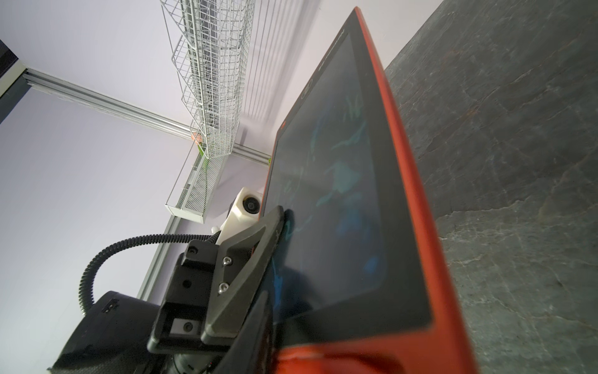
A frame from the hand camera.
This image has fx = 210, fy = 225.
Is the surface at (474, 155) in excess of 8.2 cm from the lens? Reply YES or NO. YES
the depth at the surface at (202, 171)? Around 67 cm.
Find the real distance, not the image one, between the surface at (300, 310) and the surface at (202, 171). I get 67 cm.
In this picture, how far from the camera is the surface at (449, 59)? The camera is 26 cm from the surface at (449, 59).
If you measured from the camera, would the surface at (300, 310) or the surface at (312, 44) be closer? The surface at (300, 310) is nearer the lens.
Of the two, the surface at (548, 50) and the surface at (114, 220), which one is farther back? the surface at (114, 220)
